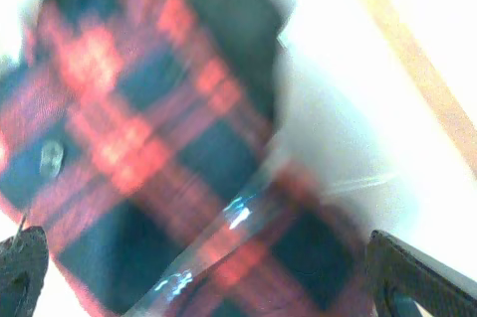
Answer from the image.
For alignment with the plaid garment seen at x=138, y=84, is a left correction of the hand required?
yes
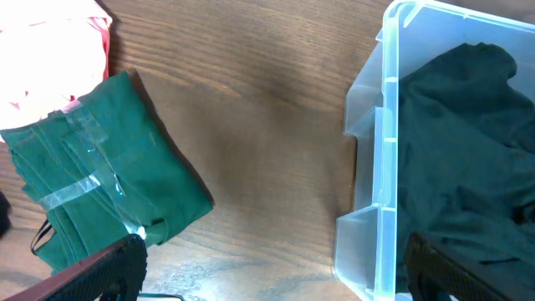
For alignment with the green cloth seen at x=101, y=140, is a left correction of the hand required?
yes
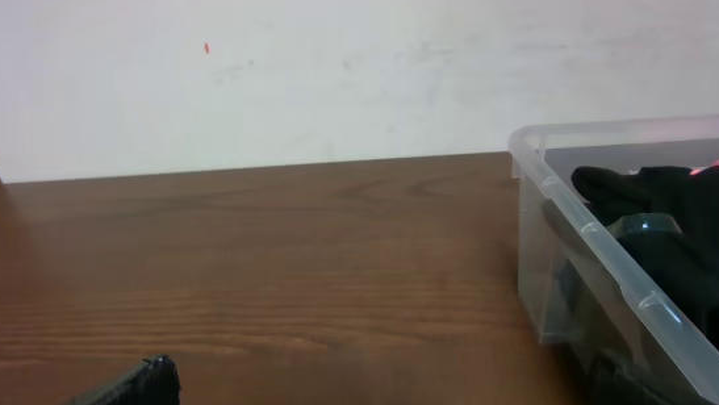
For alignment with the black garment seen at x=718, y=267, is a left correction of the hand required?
no
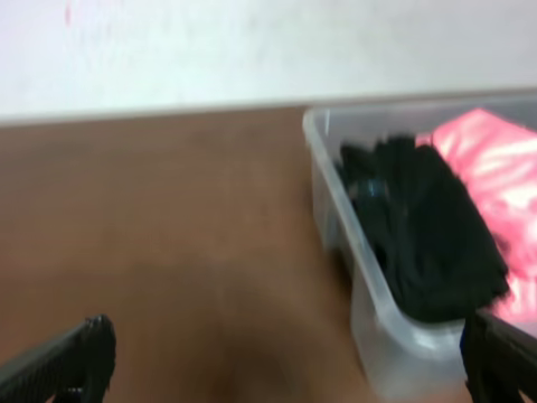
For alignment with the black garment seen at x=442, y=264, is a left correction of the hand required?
no
